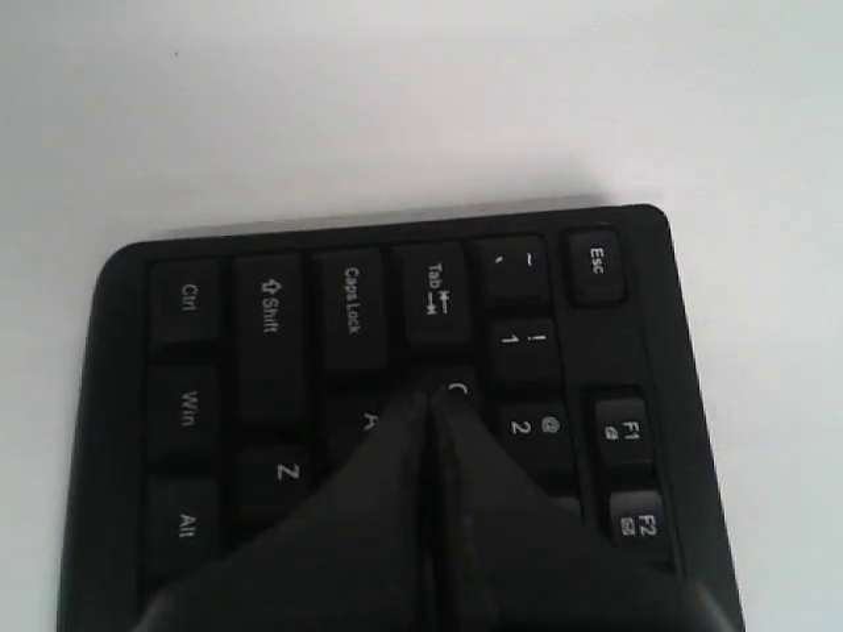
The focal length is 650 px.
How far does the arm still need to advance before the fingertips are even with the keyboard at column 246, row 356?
3.0 centimeters
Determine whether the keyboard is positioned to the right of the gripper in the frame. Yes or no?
No
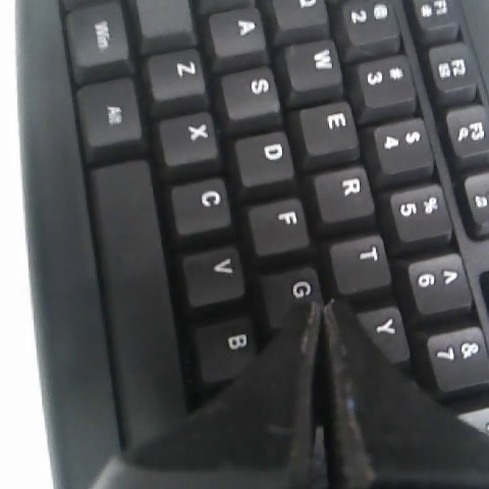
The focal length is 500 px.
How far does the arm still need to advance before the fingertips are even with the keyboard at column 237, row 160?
3.2 centimeters
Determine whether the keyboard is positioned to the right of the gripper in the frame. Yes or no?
No
